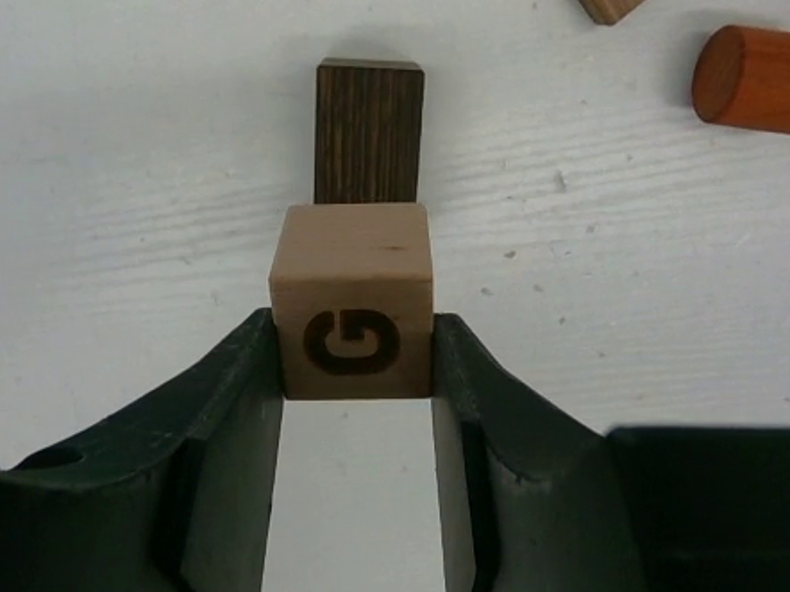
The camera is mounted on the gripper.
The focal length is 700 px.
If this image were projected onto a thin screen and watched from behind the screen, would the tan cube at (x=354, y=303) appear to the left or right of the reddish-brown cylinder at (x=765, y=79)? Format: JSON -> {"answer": "right"}
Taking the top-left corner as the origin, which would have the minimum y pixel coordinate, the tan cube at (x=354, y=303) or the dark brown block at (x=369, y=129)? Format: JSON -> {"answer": "the dark brown block"}
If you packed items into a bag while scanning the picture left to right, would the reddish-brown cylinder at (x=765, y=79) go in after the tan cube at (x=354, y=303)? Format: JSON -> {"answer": "yes"}
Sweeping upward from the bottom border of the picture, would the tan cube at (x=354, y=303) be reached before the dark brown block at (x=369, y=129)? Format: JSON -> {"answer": "yes"}
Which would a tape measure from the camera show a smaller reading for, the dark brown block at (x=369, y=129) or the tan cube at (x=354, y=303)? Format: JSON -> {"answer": "the tan cube"}
